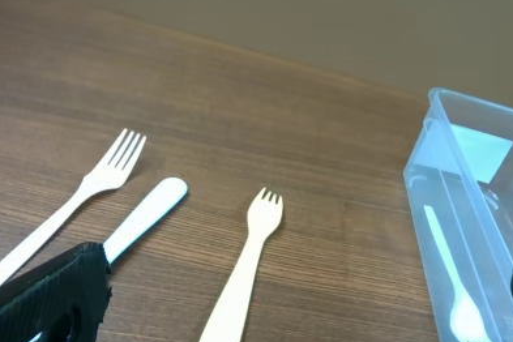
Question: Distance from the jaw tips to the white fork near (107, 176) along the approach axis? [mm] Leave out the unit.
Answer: 203

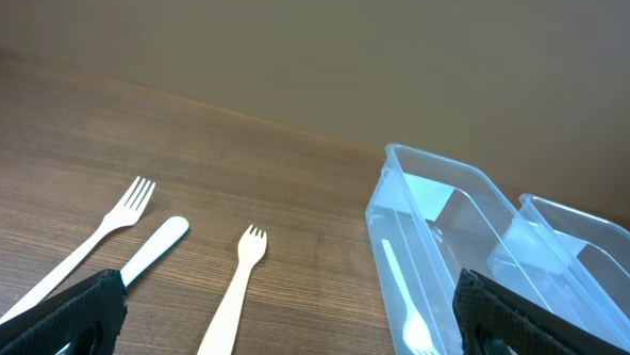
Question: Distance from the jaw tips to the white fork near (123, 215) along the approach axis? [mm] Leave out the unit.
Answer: 203

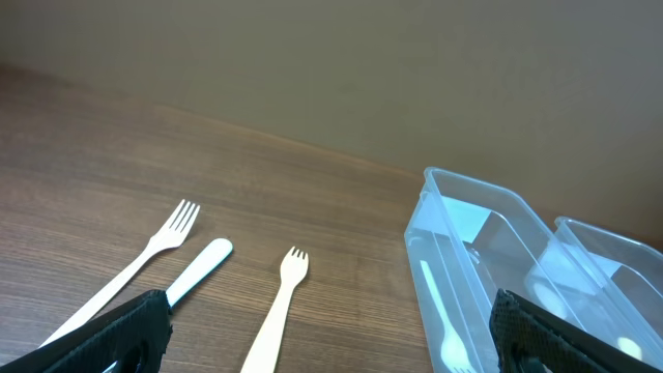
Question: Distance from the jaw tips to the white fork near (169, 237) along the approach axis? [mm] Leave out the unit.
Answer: 203

